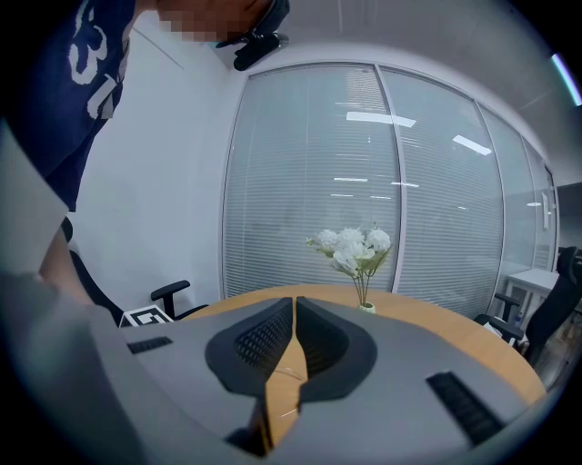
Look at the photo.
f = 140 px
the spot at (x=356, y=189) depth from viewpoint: 672 mm
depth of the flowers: 208 mm
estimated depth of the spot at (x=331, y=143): 692 mm
